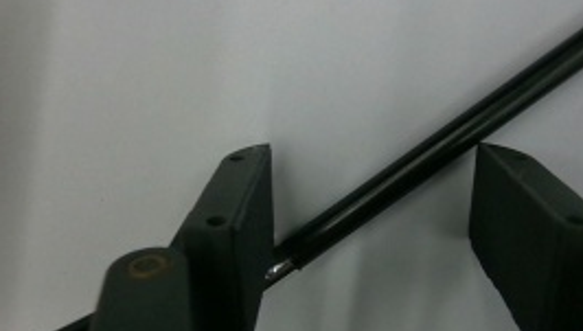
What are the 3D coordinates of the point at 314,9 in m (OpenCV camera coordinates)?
(0.005, -0.035, 0.106)

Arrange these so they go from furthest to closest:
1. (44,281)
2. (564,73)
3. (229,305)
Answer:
(44,281) > (564,73) > (229,305)

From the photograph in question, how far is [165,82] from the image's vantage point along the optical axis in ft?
0.37

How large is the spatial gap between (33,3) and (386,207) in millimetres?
94

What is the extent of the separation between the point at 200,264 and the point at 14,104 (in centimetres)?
7.6

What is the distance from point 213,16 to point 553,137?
8.1 centimetres

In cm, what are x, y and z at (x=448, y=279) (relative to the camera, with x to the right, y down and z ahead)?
(3.5, 2.5, 10.4)

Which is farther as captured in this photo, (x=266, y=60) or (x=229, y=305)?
(x=266, y=60)

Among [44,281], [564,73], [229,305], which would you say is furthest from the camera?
[44,281]

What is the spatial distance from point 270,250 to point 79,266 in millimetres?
47

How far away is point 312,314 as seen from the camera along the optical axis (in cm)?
10.9

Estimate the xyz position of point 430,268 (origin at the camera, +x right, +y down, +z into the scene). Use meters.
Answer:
(0.031, 0.023, 0.105)

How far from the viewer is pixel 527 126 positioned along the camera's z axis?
100 mm

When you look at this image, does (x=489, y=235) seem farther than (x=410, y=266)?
No

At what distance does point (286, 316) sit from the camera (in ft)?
0.36

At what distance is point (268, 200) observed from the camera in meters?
0.10

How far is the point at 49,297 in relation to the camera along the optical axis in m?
0.12

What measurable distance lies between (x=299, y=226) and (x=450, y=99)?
4.4cm

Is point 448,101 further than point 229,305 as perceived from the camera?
Yes

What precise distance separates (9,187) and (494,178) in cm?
10.8

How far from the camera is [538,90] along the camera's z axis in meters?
0.10

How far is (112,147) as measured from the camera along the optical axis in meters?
0.11

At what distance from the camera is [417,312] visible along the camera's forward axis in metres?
0.10
